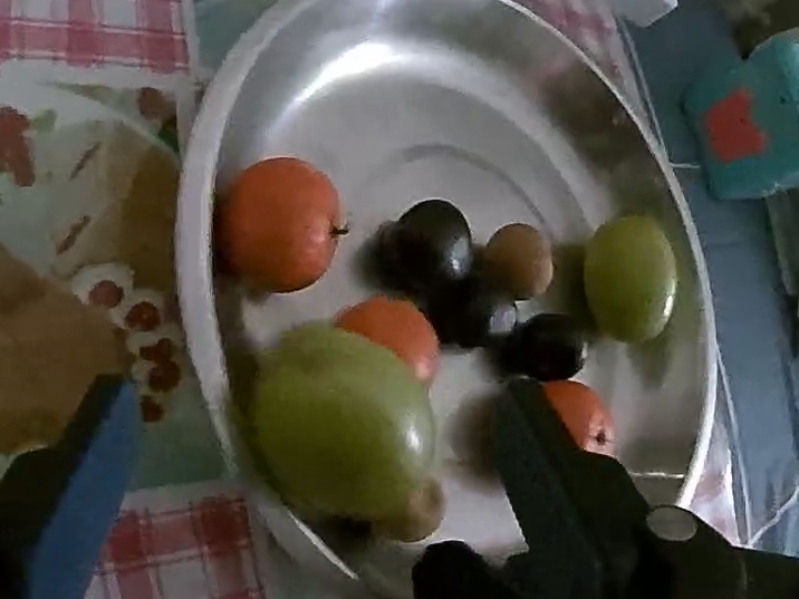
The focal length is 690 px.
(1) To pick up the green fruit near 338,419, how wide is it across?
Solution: The green fruit near 338,419: about 4 cm.
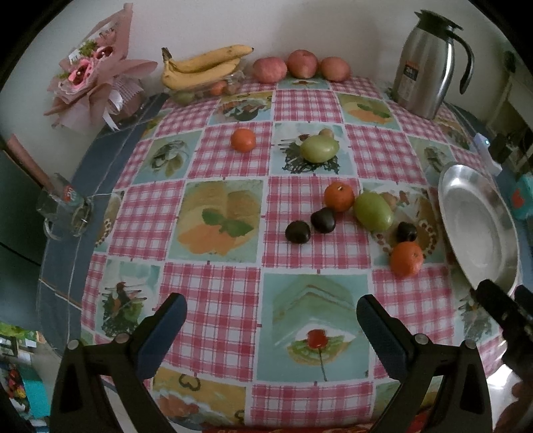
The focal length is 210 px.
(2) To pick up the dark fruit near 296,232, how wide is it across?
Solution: The dark fruit near 296,232: about 3 cm.
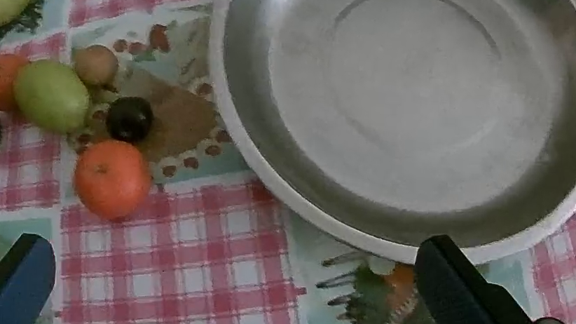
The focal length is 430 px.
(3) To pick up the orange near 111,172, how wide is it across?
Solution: The orange near 111,172: about 4 cm.
